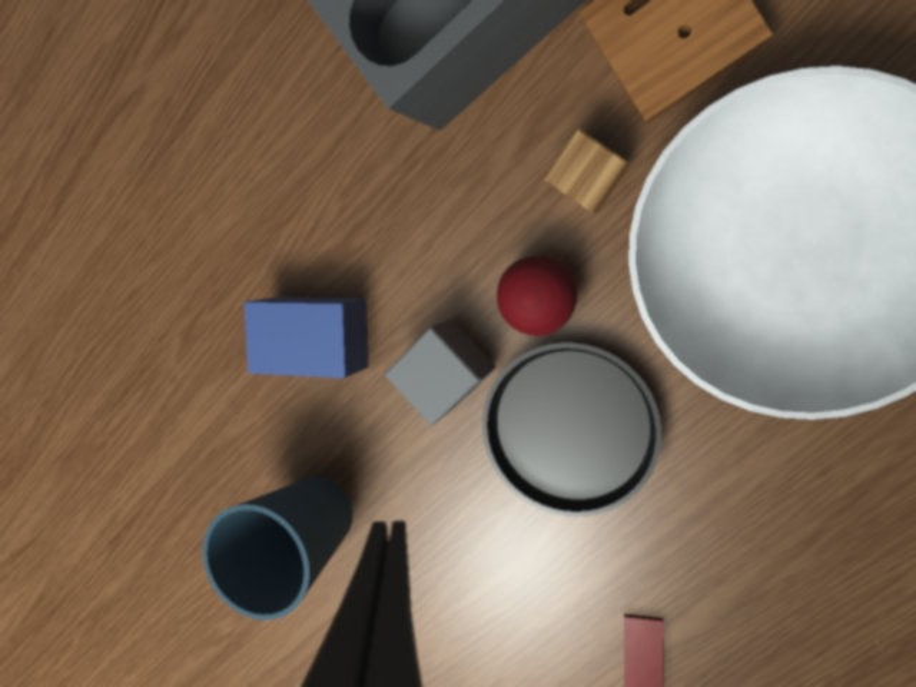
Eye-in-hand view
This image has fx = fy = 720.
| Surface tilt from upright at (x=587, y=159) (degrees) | 90° |
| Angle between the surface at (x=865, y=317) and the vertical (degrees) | 59° |
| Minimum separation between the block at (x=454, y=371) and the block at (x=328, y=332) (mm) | 26 millimetres |
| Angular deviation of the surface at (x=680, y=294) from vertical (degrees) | 48° |
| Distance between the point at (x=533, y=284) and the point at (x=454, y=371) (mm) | 63 millimetres |
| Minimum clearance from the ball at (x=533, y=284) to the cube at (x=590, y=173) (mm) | 30 millimetres |
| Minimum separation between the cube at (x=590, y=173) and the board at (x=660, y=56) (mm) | 21 millimetres |
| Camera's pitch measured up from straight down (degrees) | 19° |
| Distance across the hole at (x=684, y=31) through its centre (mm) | 6 millimetres |
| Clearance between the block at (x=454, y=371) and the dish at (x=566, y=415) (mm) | 5 millimetres |
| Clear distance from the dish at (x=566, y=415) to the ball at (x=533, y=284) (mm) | 7 millimetres |
